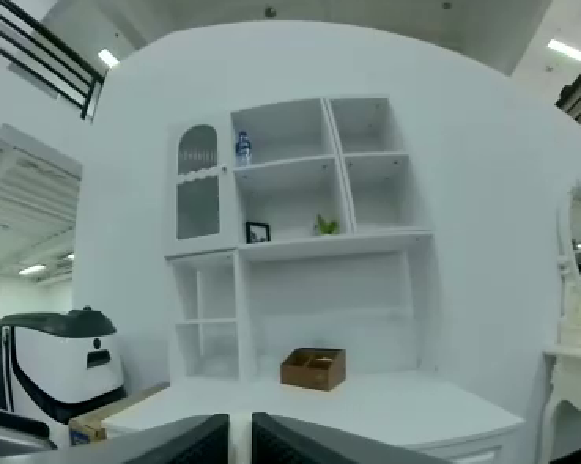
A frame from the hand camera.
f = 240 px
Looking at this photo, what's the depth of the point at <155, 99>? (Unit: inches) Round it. 63 inches.
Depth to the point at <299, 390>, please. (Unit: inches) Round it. 26 inches.
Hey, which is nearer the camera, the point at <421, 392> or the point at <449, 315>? The point at <421, 392>.
